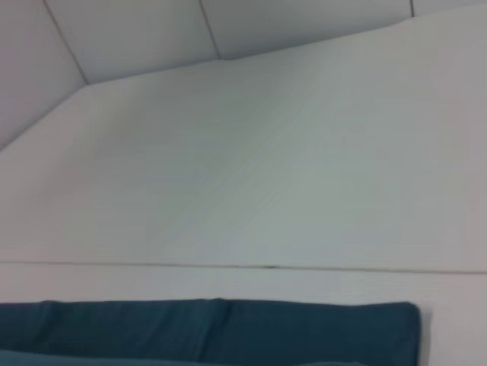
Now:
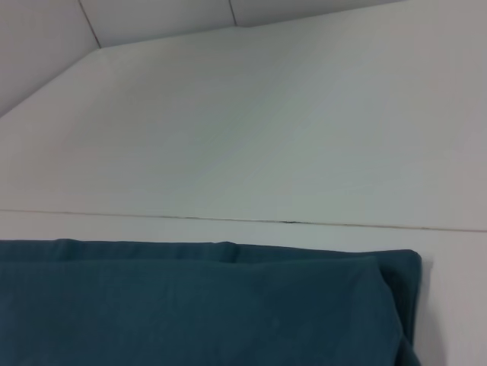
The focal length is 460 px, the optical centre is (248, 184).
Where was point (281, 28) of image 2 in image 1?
[264, 58]
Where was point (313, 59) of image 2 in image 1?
[296, 90]
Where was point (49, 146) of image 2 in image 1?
[34, 196]
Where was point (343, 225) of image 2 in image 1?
[337, 274]
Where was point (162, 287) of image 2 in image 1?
[151, 352]
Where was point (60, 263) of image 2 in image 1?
[46, 328]
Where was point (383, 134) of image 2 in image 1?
[372, 170]
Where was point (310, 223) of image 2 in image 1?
[302, 272]
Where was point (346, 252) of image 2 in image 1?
[341, 305]
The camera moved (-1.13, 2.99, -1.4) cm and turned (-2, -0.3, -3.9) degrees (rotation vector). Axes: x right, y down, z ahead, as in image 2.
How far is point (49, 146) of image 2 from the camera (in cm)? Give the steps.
In image 1: (34, 196)
Lens distortion: small
Without the rotation = (34, 196) rotated by (2, 0.3, 3.9) degrees = (37, 165)
Shift in y = 165 − 146 = 19 px
Pixels from centre = 165 − 184 = -19 px
Depth = (focal length × move down − pixels from centre × move ahead) ÷ shift = (460 × 2.99 − (-19) × (-1.4)) ÷ 19 = (1375.4 − 26.6) ÷ 19 = 1348.8 ÷ 19 = 71.0 cm
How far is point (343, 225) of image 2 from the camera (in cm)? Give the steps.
In image 1: (337, 274)
Lens distortion: small
Without the rotation = (337, 274) rotated by (2, 0.3, 3.9) degrees = (333, 263)
Shift in y = 263 − 225 = 38 px
Pixels from centre = 263 − 184 = 79 px
Depth = (focal length × move down − pixels from centre × move ahead) ÷ shift = (460 × 2.99 − 79 × (-1.4)) ÷ 38 = (1375.4 − (-110.6)) ÷ 38 = 1486 ÷ 38 = 39.1 cm
